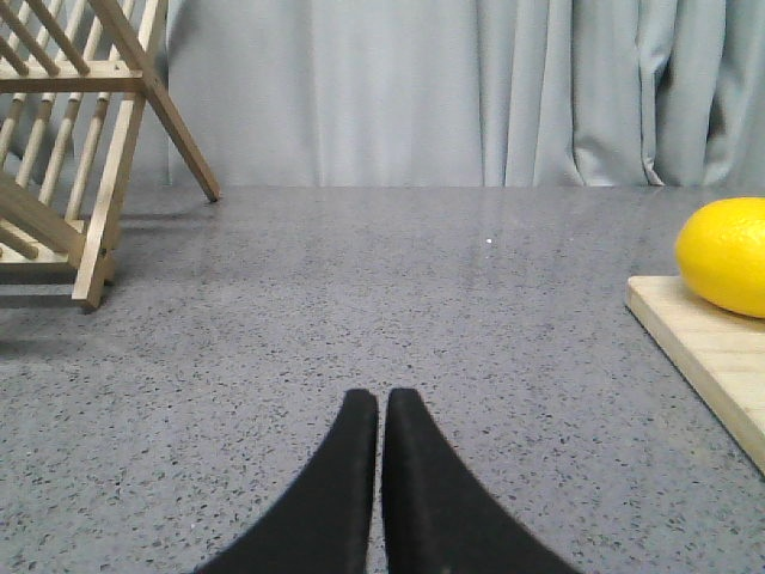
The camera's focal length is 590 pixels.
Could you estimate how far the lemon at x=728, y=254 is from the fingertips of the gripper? My estimate: 270 mm.
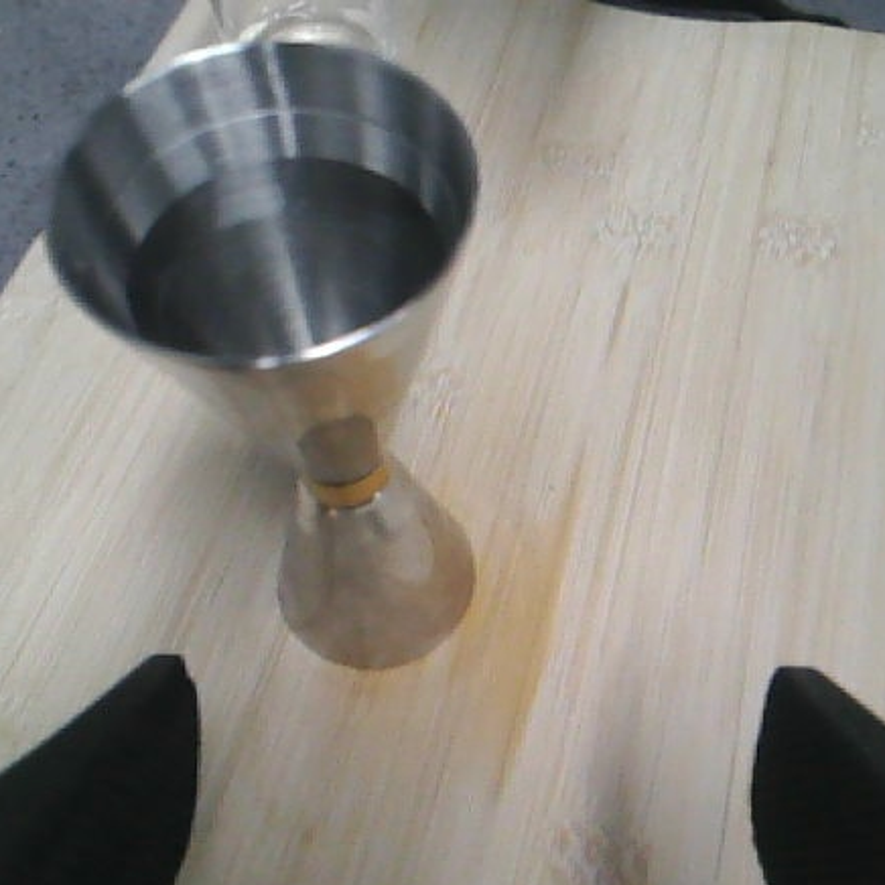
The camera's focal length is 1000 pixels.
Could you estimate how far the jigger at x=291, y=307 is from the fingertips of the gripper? My estimate: 58 mm.
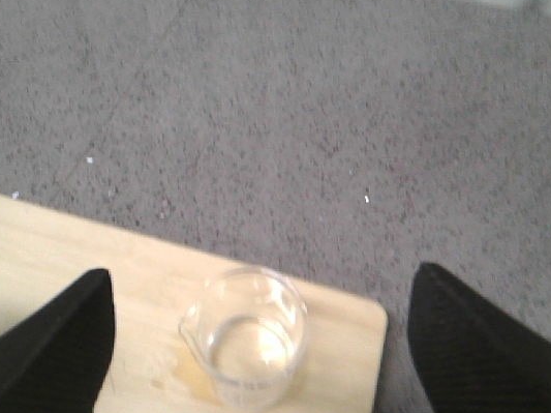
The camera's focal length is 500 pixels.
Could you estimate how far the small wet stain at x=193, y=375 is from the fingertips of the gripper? My estimate: 148 mm.
